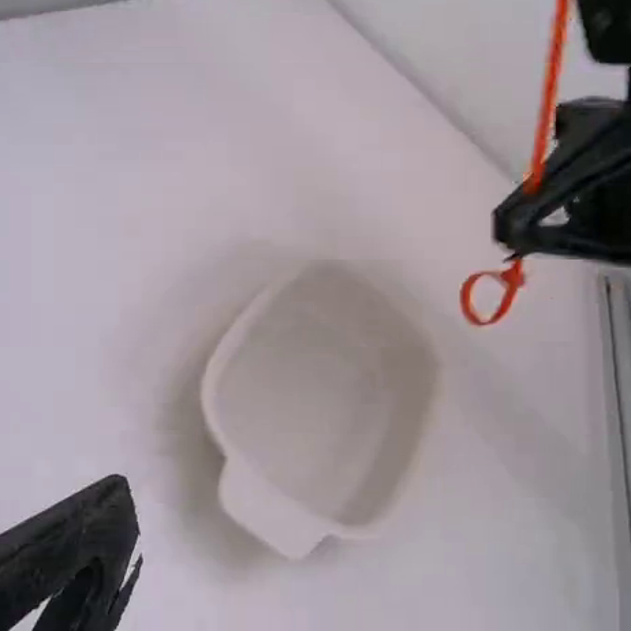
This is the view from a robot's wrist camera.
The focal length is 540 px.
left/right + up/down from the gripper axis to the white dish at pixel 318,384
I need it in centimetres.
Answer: 5 cm left, 14 cm down
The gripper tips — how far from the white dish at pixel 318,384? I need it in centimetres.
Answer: roughly 29 cm
